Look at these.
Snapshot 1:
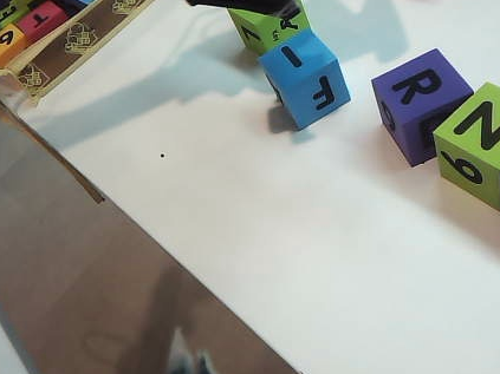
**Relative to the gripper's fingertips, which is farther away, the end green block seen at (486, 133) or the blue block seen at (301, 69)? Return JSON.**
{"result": "blue block"}

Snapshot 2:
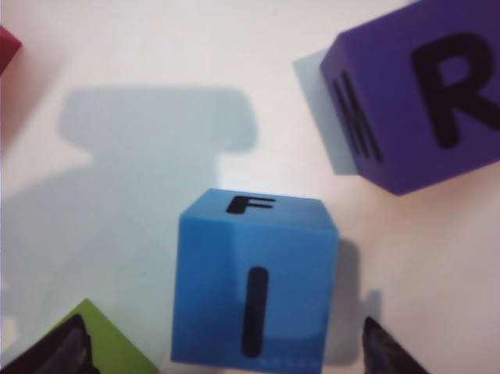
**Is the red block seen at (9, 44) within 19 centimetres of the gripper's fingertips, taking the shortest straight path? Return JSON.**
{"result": true}

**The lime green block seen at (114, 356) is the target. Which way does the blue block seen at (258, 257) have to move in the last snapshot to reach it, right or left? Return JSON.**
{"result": "left"}

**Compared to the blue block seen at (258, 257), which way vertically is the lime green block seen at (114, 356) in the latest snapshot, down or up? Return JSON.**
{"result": "down"}

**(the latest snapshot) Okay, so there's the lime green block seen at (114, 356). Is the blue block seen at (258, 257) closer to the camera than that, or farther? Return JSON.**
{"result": "closer"}

